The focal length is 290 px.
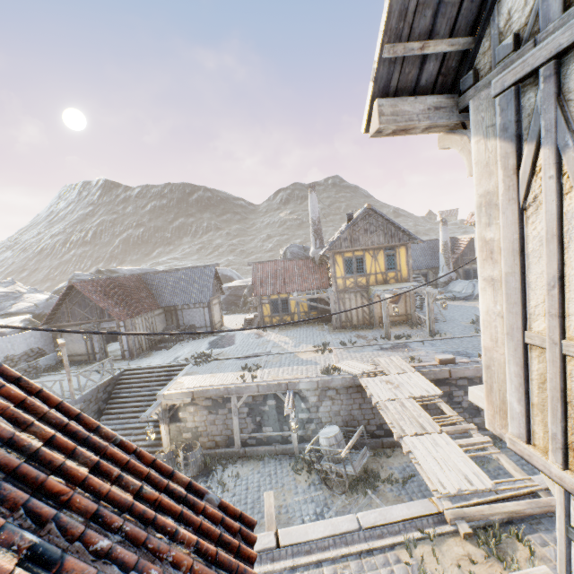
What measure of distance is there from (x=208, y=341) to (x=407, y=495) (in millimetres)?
16773

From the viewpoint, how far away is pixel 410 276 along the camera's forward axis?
2122 centimetres

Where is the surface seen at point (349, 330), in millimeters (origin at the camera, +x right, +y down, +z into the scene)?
(4649, 3244, 21406)

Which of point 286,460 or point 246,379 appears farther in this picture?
point 246,379

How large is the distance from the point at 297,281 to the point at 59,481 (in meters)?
23.3

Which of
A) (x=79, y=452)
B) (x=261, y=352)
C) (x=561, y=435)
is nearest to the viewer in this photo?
(x=561, y=435)

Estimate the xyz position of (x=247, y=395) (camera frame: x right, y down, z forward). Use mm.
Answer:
(-1898, 5301, 13961)

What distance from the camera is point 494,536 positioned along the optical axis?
5.61 meters

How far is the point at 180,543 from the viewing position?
2463 millimetres

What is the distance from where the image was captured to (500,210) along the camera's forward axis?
2.28 metres

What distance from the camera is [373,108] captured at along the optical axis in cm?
271

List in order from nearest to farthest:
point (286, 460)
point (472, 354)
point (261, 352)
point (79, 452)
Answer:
1. point (79, 452)
2. point (286, 460)
3. point (472, 354)
4. point (261, 352)

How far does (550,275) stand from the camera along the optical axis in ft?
6.40

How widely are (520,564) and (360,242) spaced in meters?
17.8

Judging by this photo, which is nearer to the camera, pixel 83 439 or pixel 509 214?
pixel 509 214

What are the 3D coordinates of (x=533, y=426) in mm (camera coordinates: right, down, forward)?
(1945, 1102, 2268)

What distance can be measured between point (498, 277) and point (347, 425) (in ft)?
42.4

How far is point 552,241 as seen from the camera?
191 cm

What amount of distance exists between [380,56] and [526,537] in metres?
8.17

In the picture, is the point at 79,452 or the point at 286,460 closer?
the point at 79,452

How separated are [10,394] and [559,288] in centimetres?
444

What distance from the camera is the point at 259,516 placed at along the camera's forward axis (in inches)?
410

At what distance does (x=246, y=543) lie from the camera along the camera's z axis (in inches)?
114
